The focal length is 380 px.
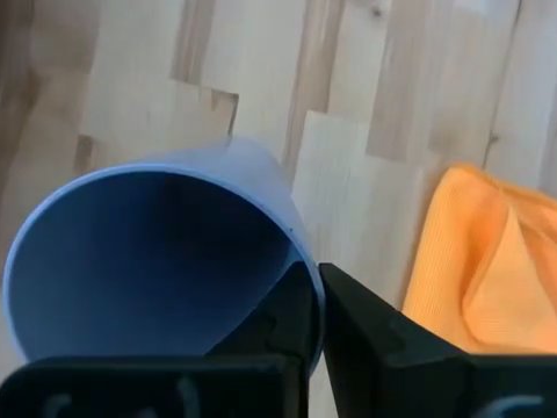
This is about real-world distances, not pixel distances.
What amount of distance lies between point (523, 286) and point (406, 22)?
0.19 metres

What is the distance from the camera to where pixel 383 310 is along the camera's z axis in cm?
7.4

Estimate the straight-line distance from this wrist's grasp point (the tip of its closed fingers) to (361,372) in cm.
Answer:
4.6

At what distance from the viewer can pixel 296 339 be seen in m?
0.06

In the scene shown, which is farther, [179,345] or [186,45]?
[186,45]

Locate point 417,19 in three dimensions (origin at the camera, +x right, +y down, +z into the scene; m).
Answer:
(0.094, -0.128, 0.253)

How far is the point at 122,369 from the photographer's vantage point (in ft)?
0.11

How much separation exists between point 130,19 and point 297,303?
0.22 meters

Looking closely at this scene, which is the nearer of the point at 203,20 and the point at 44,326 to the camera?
the point at 44,326

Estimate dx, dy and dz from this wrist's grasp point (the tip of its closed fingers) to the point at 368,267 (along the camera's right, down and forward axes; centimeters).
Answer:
(4.9, 1.9, 14.0)

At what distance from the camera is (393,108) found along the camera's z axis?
0.823ft

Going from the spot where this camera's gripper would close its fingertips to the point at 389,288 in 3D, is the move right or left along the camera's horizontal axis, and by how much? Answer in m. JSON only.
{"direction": "right", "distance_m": 0.064}

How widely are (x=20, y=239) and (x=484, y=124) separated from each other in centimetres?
27.8

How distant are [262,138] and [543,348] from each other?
0.765 feet

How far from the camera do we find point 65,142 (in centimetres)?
21.8

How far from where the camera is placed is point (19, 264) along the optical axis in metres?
0.08

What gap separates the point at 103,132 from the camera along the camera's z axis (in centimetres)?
22.2

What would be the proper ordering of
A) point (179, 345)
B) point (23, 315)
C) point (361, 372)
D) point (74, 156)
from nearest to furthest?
point (361, 372)
point (23, 315)
point (179, 345)
point (74, 156)

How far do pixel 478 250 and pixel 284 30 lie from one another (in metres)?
0.19

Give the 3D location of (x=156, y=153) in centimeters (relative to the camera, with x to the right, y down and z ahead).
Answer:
(-7.4, -3.3, 22.6)

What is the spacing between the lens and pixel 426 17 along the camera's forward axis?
0.25m

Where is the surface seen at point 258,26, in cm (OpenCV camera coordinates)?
(-1.3, -11.4, 23.5)

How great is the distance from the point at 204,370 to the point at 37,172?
0.747ft

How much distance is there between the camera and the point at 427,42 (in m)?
0.25

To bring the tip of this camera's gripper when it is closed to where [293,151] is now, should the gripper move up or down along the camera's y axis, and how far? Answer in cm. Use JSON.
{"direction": "up", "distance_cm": 5.7}

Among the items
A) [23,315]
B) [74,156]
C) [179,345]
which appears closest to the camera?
[23,315]
